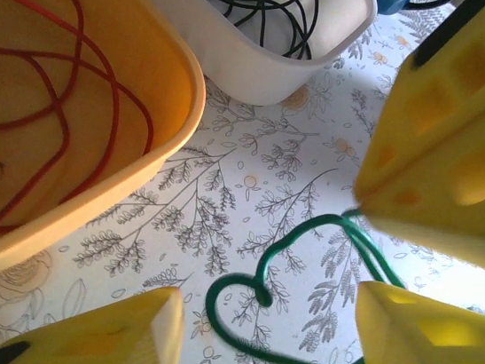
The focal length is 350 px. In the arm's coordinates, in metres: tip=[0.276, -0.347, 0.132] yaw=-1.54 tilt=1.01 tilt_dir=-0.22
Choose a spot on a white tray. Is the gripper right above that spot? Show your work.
White tray: at (253, 73)
Going straight down, the gripper lands at: (191, 334)
Error right in the picture ~ 0.017 m
Error up in the picture ~ 0.151 m
Picture right, in the arm's axes = (cos(yaw), sin(yaw)) = (cos(-1.54), sin(-1.54)) = (0.031, -1.000)
Picture up, in the arm's axes = (-sin(yaw), cos(yaw)) = (1.000, 0.031)
Move = error right * picture right + error up * picture up = 0.017 * (0.031, -1.000) + 0.151 * (1.000, 0.031) = (0.152, -0.012) m
New position = tip + move = (0.276, -0.347) + (0.152, -0.012) = (0.428, -0.359) m
Distance to move = sqrt(0.152**2 + (-0.012)**2) = 0.152 m
Lined up (within 0.02 m)? 0.152 >= 0.02, so no
